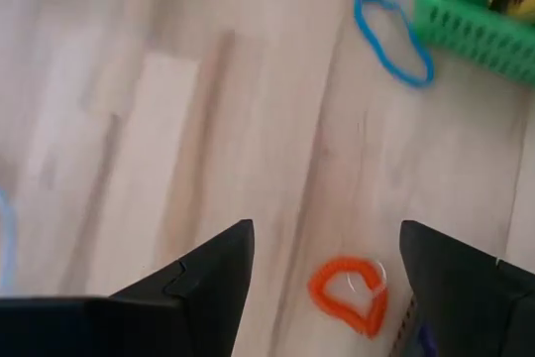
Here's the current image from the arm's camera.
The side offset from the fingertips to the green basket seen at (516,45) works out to one hundred seven millimetres to the right.
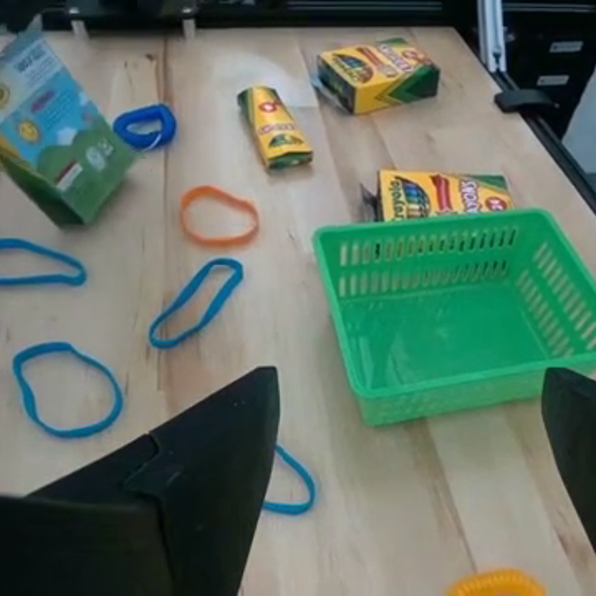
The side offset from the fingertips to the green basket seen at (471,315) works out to fifty-seven millimetres to the right.
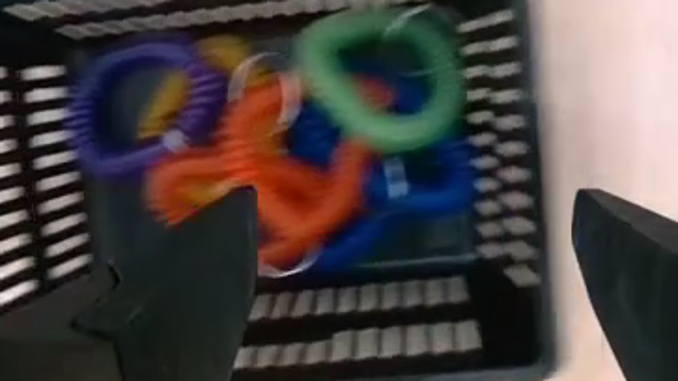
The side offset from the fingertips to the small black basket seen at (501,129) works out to twenty-eight millimetres to the right.
